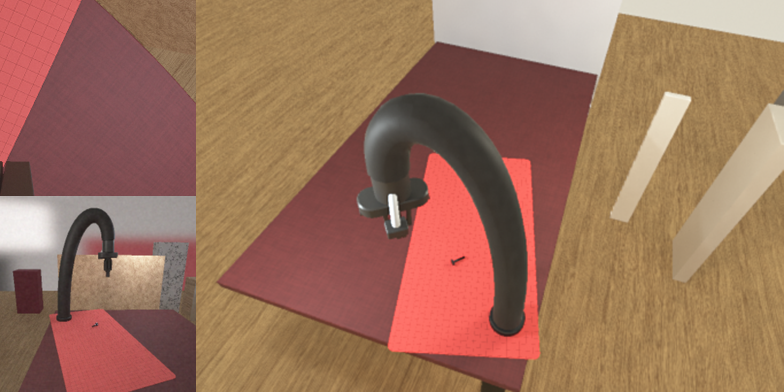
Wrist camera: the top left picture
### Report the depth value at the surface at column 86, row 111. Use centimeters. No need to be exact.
37 cm or so.

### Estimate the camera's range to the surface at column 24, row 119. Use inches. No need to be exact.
Approximately 14 in.

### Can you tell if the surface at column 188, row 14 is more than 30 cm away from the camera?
Yep

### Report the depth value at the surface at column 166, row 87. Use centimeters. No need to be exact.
It's about 40 cm away.

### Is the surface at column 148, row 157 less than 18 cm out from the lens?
Nope

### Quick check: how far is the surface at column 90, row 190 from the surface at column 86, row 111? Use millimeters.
Estimated: 137 mm.

